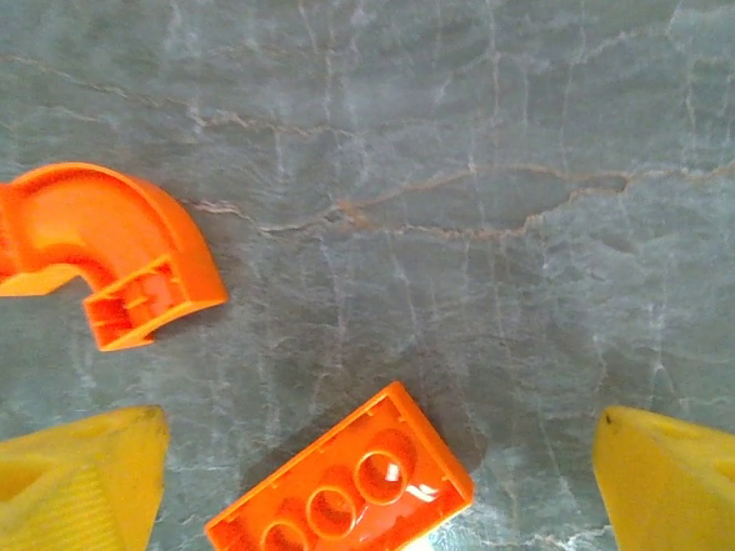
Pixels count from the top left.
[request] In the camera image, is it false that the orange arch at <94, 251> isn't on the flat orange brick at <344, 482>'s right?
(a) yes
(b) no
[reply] b
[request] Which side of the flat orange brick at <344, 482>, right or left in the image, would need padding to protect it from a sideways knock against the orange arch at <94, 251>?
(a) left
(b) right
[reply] a
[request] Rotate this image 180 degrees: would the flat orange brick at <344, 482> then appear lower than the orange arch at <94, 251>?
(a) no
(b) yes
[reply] a
